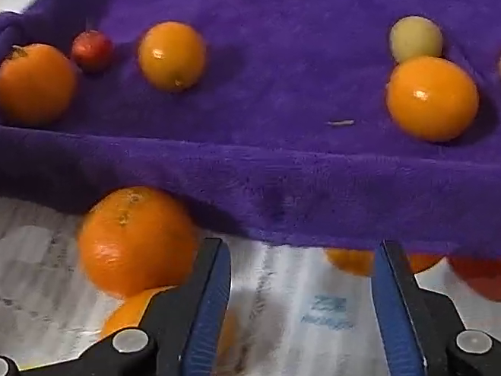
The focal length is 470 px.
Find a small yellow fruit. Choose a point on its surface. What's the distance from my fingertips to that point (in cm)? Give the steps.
Where the fingertips would meet: at (301, 262), depth ≈ 12.9 cm
Small yellow fruit: at (413, 36), depth ≈ 19.6 cm
Ahead = object depth - fingertip depth = 19.6 - 12.9 = 6.7 cm
Right of the fingertips ≈ 4.9 cm
Down from the fingertips ≈ -7.8 cm
Total distance = sqrt(ahead^2 + right^2 + down^2) = sqrt(6.7^2 + 4.9^2 + (-7.8)^2) = 11.4 cm
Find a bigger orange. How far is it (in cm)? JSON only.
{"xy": [135, 239], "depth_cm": 13.8}
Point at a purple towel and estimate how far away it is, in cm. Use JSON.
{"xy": [321, 177], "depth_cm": 14.0}
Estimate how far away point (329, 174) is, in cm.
13.9
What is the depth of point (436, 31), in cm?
19.7
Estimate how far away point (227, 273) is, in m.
0.113
